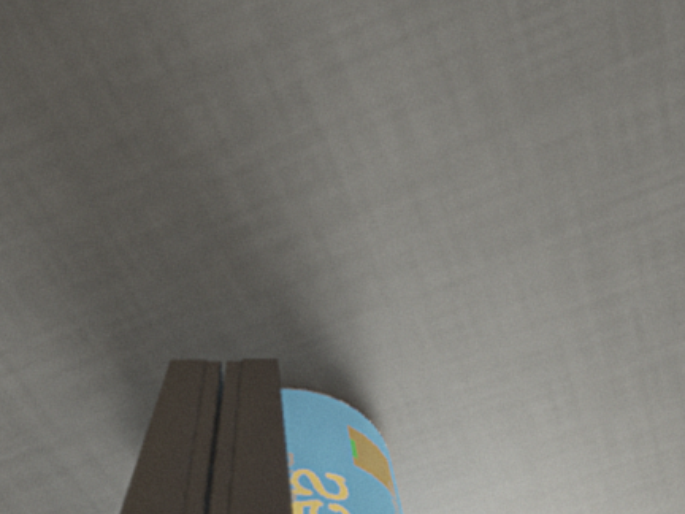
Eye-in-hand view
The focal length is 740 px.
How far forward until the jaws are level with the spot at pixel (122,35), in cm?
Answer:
10.0
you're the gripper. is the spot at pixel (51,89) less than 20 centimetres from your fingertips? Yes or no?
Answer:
Yes.
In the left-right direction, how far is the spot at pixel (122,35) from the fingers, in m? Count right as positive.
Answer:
-0.031
